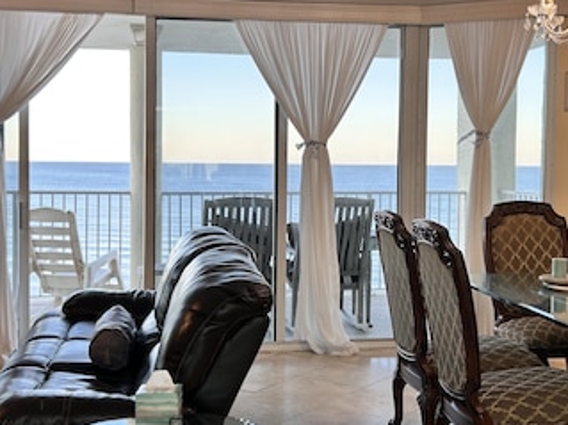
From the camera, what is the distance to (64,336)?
4174 millimetres

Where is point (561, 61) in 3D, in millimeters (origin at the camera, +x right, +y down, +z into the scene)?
(1810, -987, 5681)

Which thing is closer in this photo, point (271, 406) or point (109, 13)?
point (271, 406)

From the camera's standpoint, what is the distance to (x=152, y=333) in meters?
3.88

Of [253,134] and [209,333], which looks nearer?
[209,333]

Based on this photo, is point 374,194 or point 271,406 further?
point 374,194

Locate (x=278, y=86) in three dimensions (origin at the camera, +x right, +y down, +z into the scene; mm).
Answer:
(-36, -854, 5884)

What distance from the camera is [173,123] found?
19.5 feet

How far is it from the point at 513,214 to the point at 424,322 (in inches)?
49.3

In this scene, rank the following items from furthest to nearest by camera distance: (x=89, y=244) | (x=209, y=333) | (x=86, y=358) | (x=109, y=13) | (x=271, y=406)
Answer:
(x=89, y=244) → (x=109, y=13) → (x=271, y=406) → (x=86, y=358) → (x=209, y=333)

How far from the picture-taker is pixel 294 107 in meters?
5.91

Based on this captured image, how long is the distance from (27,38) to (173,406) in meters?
3.77

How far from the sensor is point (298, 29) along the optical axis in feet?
19.3

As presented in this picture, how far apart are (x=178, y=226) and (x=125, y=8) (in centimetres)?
150

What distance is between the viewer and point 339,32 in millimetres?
5921

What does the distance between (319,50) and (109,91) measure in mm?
1497

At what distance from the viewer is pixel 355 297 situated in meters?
6.20

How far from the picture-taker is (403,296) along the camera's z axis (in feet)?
13.0

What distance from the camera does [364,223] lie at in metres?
6.11

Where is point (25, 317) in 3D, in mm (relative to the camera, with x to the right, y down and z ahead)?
(-1716, 697, 5820)

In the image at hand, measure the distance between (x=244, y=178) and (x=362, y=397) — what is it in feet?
6.16

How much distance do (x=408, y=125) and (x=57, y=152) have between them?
7.95ft

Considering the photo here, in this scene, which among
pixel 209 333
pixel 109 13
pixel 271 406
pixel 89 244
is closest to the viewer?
pixel 209 333
